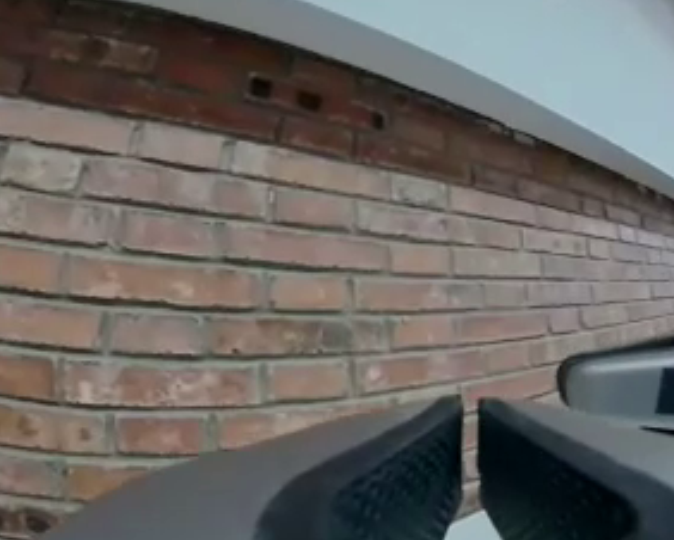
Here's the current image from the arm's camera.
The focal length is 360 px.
Is the spot at pixel column 139, row 321 less than 700 millimeters away from where the picture was taken? Answer in JSON.

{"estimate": true}

Say the depth of the spot at pixel column 400, row 295. Measure in mm. Answer in JSON.

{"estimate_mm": 561}

how far the spot at pixel column 400, row 295 from the spot at pixel column 139, row 321
Measure in mm. Answer in JSON.

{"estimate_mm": 354}

What distance is there between the spot at pixel column 562, row 68 and the spot at pixel column 438, row 72 in mm? Answer in JSON.

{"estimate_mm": 350}

